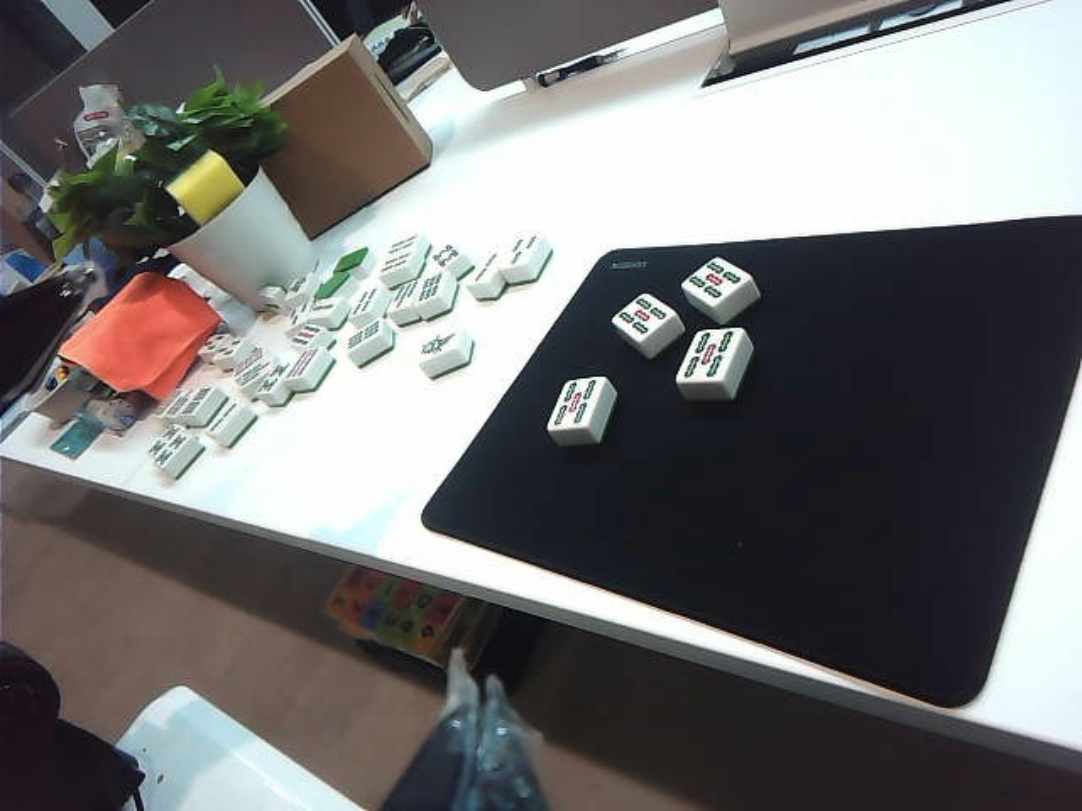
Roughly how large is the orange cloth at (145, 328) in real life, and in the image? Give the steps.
Physical size: about 16.7 cm
Edges: (107, 384), (179, 280)
Size in pixels = sqrt((179 - 107)^2 + (384 - 280)^2) = 126 px
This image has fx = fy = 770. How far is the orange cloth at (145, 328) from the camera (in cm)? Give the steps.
Distance from the camera = focal length * physical size / size in pixels = 770 * 16.7 / 126 = 102.1 cm
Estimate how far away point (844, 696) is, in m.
0.333
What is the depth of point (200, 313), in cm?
102.9
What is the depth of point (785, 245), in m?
0.543
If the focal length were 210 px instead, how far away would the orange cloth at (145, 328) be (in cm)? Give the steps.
Distance from the camera = focal length * physical size / size in pixels = 210 * 16.7 / 126 = 27.8 cm
